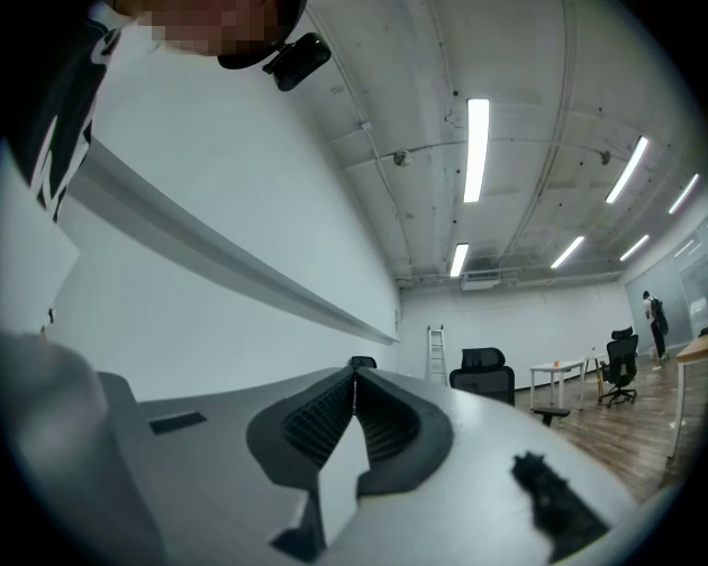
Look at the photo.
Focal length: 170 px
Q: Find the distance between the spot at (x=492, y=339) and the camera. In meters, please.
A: 3.578 meters
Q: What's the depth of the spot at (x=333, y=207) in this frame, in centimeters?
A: 159.0 centimeters
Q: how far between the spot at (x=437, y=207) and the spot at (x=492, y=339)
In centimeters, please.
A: 375.0 centimeters
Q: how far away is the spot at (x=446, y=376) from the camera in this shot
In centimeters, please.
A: 369.8 centimeters
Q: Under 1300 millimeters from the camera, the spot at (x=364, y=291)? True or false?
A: false
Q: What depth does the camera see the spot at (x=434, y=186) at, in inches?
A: 84.1 inches
